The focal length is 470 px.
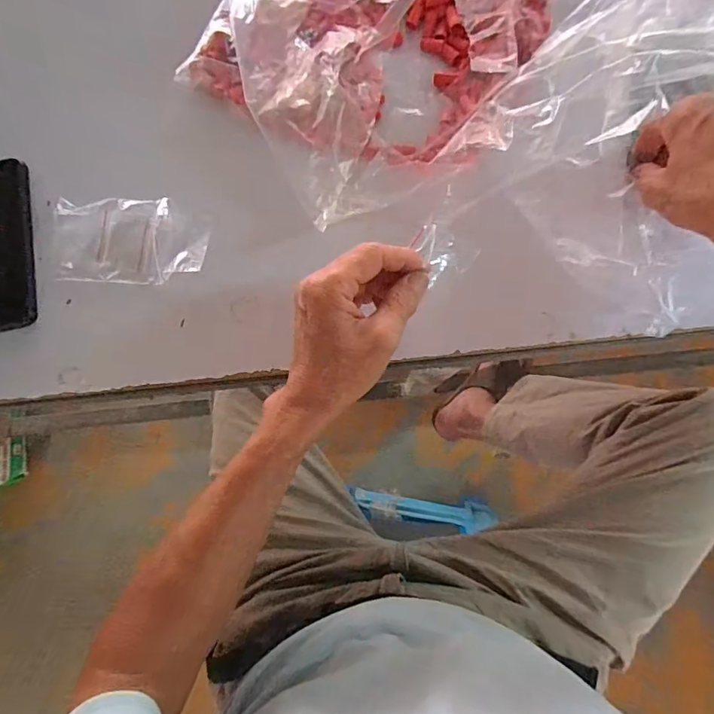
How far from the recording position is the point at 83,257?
0.423 meters

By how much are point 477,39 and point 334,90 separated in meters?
0.131

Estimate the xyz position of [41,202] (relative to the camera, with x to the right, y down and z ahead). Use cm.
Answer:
(-29.3, -14.3, 43.8)

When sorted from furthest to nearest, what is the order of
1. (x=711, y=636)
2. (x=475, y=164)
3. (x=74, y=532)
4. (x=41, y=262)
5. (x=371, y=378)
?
(x=74, y=532), (x=711, y=636), (x=41, y=262), (x=475, y=164), (x=371, y=378)

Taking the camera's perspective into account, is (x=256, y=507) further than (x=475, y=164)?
No

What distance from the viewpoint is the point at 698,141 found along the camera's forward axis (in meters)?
0.303

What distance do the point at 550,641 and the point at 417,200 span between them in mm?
411

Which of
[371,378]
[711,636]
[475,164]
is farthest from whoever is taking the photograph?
[711,636]

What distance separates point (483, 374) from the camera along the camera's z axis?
0.929 meters

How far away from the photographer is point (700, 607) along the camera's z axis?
1.598 feet

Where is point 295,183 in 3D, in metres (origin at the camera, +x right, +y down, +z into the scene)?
(-0.053, -0.149, 0.405)

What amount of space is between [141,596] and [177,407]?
2.593ft

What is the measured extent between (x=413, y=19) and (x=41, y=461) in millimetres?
1316

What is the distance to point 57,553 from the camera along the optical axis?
1316 millimetres

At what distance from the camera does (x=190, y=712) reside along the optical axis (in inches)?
17.24

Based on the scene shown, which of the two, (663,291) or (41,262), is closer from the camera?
(663,291)

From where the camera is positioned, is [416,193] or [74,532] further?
[74,532]

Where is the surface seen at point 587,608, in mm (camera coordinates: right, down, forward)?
(225, 245, 459)

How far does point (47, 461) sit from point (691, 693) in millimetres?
1358

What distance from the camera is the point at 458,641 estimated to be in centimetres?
37.3

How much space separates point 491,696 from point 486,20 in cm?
52.2

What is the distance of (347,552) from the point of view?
50.2 centimetres

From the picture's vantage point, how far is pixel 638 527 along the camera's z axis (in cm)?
47.9
